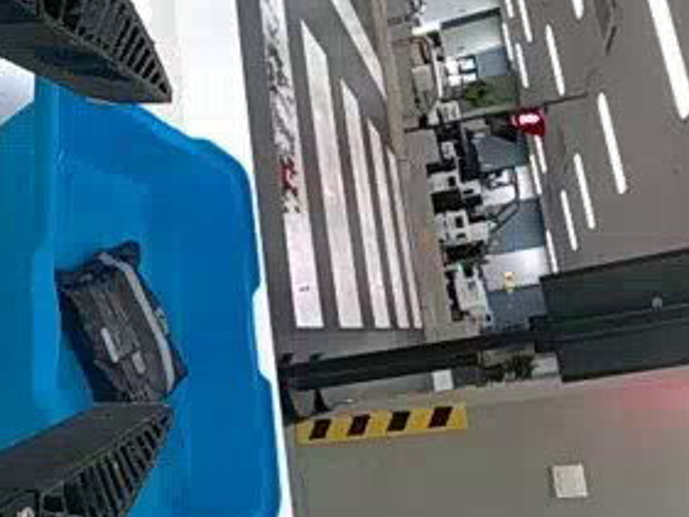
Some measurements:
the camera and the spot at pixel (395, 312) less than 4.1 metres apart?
no
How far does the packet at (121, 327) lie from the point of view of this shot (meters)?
0.37
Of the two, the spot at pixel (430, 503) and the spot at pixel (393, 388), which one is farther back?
spot at pixel (393, 388)
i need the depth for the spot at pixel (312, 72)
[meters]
3.84
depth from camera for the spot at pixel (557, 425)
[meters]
2.19
